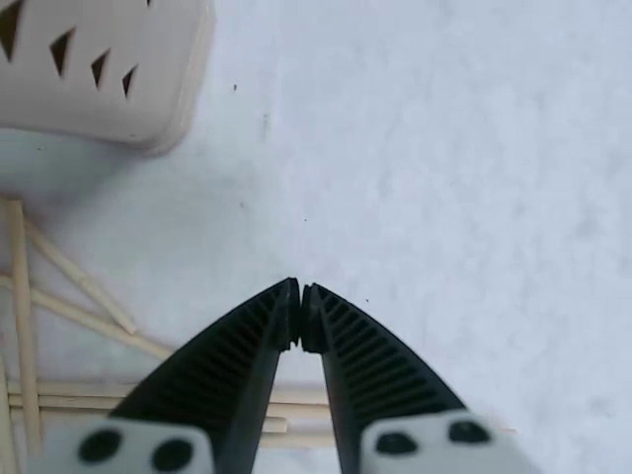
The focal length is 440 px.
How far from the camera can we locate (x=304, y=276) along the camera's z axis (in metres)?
0.183

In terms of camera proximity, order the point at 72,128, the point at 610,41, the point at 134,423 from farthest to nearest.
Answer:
the point at 610,41, the point at 72,128, the point at 134,423

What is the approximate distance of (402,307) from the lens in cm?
18.2

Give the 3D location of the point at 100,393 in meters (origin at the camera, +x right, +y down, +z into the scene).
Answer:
(-0.099, 0.068, 0.195)

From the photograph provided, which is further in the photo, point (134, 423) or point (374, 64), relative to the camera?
point (374, 64)

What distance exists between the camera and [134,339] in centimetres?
19.1

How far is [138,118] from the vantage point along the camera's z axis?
14.5 cm

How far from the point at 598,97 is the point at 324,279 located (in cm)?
12.5

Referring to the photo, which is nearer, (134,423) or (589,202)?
(134,423)

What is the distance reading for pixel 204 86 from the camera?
0.176 meters

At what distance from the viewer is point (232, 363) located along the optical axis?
3.86 inches

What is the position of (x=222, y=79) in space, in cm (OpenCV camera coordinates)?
(-4.1, -6.2, 17.5)

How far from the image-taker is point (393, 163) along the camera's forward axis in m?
0.175

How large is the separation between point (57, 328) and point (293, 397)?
0.349 ft

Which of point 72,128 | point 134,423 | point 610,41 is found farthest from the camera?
point 610,41

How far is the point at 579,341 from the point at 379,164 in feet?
0.350

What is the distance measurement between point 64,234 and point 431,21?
17.0 centimetres

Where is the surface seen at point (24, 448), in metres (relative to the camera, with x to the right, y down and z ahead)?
(-0.138, 0.096, 0.201)

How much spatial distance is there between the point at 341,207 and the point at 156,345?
98mm

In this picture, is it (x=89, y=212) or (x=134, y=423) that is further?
(x=89, y=212)

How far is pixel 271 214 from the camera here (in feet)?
0.593

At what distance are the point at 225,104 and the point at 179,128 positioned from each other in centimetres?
2.1

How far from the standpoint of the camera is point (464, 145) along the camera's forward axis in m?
0.172
